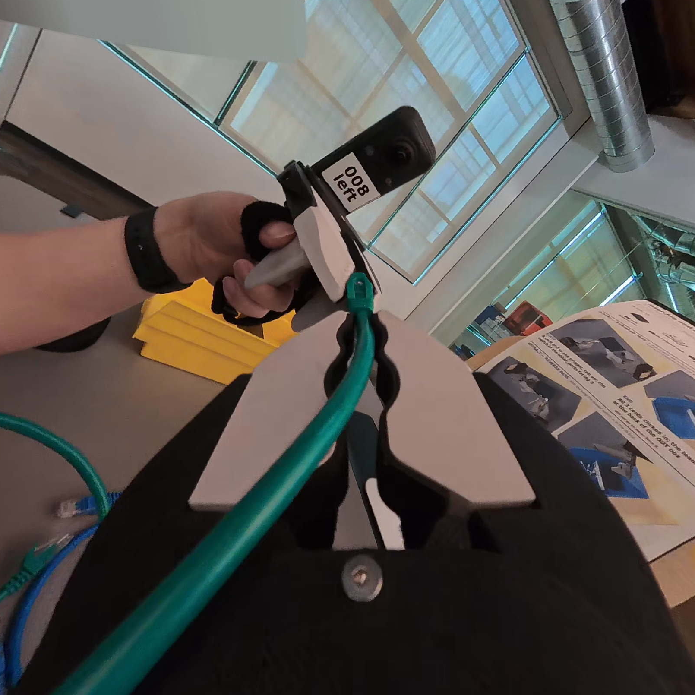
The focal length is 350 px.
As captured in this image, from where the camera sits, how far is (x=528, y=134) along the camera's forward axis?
3.087m

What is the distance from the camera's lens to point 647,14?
7.656ft

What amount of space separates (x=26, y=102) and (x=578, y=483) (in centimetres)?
312.0

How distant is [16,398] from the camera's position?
33.1cm

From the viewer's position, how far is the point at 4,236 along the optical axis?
0.281 metres

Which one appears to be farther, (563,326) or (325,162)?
(563,326)

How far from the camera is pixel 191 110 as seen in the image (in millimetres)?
2326

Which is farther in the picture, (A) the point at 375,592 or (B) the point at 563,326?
(B) the point at 563,326

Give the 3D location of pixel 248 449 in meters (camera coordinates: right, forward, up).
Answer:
(-0.020, 0.077, -0.022)

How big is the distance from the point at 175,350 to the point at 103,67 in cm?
259.9

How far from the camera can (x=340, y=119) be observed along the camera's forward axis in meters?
2.621

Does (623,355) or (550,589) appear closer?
(550,589)

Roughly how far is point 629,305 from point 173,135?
2.787 meters

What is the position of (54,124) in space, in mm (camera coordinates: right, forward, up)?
(-1752, 2166, 1357)

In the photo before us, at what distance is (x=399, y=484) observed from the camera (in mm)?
71

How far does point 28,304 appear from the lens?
28.3 centimetres

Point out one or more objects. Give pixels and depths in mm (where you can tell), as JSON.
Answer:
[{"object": "yellow bin", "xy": [195, 338], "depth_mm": 457}, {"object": "instruction sheet", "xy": [624, 415], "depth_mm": 392}, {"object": "green ethernet cord", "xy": [333, 410]}]

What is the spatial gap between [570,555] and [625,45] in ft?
10.923
